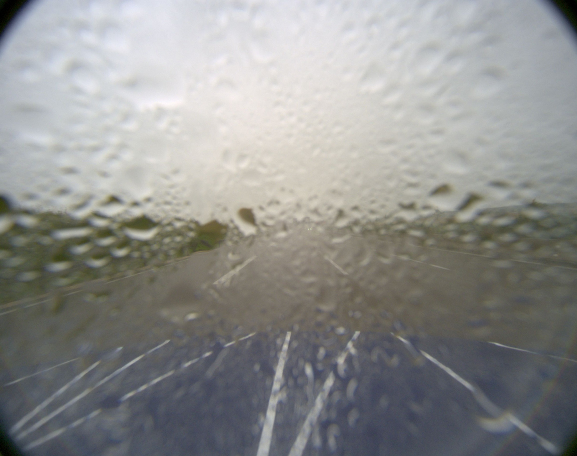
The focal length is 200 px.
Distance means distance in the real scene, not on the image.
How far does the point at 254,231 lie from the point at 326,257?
46.1 metres

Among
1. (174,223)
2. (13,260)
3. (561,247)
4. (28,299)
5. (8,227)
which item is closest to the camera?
(28,299)

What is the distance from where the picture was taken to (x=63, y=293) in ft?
20.0

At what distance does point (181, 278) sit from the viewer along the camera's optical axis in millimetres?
7189

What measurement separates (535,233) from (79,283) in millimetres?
19032

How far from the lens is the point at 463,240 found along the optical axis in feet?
39.4

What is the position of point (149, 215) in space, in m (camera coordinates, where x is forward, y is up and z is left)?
(20.55, 1.47, 14.25)

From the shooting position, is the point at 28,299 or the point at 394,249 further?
the point at 394,249

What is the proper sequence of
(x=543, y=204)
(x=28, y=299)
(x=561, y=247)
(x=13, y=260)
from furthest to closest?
(x=543, y=204)
(x=13, y=260)
(x=561, y=247)
(x=28, y=299)

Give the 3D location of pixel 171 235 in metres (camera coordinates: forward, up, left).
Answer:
(20.02, -0.52, 11.64)

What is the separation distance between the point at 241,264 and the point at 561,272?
38.2 ft

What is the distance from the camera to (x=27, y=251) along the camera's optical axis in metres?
8.99

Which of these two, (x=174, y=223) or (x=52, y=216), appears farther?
(x=174, y=223)

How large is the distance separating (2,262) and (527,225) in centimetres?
2195

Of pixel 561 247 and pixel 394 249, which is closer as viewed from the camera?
pixel 561 247

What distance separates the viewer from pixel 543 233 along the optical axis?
8.47 meters

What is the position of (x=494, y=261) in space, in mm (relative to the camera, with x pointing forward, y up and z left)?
(8809, -1334, -8929)

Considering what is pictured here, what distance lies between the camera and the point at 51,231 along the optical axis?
10.9 m

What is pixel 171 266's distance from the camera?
976cm

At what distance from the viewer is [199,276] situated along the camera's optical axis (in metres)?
7.49

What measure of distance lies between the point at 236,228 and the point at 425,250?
37630 millimetres

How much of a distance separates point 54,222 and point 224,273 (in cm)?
1198

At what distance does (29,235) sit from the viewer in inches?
385
